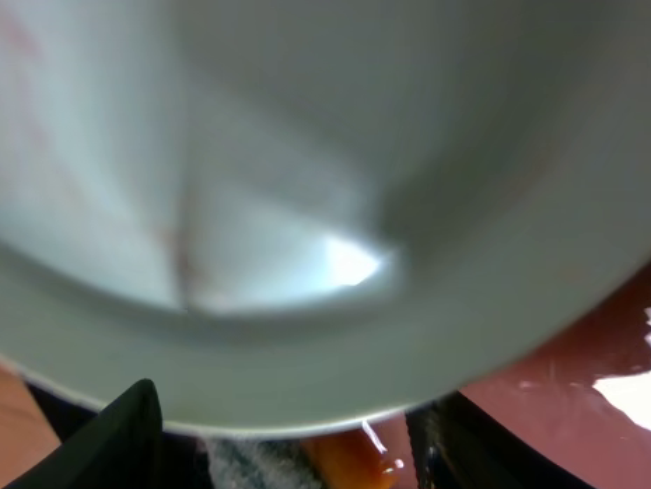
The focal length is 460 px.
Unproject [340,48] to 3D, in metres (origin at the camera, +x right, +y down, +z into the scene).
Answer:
(0.002, -0.033, 0.076)

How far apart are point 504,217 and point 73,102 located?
0.089 m

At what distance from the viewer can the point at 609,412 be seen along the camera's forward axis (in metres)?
0.096

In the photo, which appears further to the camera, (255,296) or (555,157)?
(255,296)

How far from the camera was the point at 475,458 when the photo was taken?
0.067 m

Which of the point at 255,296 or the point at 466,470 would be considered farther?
the point at 255,296

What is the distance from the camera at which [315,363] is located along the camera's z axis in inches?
3.49

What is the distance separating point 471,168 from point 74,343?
9.4cm

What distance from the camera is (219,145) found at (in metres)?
0.089

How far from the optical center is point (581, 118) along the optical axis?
7.0 centimetres

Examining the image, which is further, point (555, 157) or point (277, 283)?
point (277, 283)

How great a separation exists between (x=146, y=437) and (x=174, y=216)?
4.5 centimetres

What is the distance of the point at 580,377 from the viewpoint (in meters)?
0.095

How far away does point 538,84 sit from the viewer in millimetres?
71

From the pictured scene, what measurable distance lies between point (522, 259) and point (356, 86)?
1.57 inches

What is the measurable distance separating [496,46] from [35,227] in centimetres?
10.6

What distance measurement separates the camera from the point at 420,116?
0.078 m

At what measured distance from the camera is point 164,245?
99mm

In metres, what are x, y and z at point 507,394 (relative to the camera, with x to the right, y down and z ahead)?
(0.040, 0.033, 0.105)

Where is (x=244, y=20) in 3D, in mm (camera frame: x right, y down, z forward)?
(-14, -39, 78)
